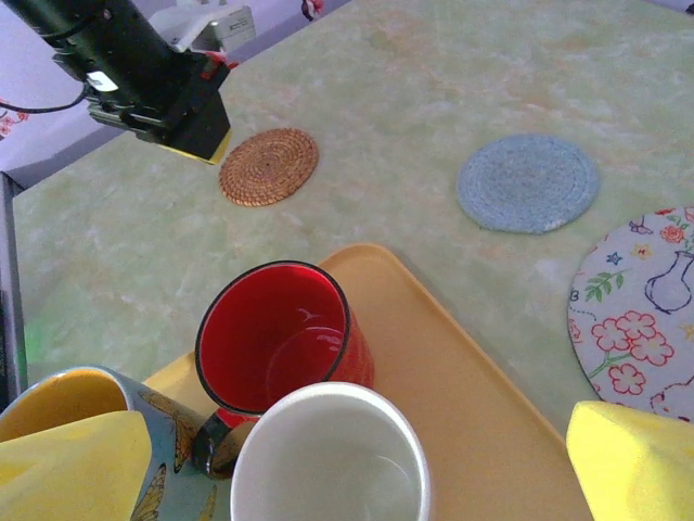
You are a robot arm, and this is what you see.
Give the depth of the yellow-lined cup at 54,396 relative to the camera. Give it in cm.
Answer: Approximately 21.5 centimetres.
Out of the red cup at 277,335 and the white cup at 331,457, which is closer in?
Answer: It's the white cup.
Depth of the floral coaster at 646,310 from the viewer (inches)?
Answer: Somewhere near 10.6 inches.
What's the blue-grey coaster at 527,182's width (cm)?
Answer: 10.9 centimetres wide.
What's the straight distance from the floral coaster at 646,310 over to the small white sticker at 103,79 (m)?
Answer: Roughly 0.377 metres.
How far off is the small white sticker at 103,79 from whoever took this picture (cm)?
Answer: 26.5 centimetres, roughly.
